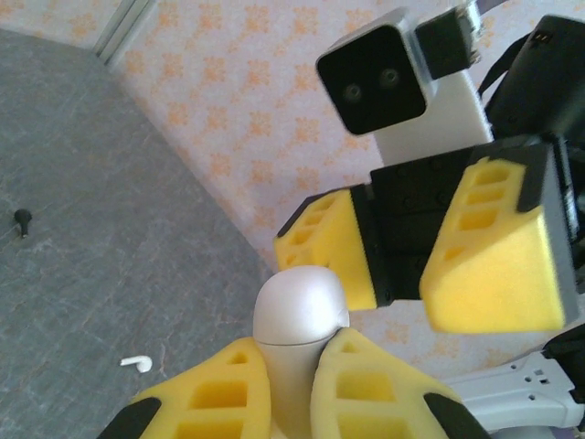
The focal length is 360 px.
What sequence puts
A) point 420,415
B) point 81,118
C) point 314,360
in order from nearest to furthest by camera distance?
point 420,415
point 314,360
point 81,118

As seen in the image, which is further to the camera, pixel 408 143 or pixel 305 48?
pixel 305 48

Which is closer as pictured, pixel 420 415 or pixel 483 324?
pixel 420 415

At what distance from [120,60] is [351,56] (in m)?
0.771

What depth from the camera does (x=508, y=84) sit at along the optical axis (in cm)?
19.9

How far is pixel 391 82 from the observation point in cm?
15.0

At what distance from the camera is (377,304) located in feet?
0.569

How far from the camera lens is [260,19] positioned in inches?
25.88

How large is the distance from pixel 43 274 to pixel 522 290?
42.5cm

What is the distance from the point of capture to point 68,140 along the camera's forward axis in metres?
0.518

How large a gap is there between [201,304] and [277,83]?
1.391ft

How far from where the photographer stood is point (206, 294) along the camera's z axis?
535 millimetres

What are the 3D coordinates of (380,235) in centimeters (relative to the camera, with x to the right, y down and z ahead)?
(4.7, 0.8, 18.3)

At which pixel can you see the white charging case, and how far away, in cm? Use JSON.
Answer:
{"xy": [296, 311], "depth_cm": 8.4}

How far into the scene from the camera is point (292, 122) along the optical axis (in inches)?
27.06

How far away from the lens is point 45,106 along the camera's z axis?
0.525 metres

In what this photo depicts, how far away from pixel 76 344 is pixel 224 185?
46.0 centimetres

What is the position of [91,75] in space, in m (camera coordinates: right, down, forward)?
(-0.366, -0.270, 0.664)
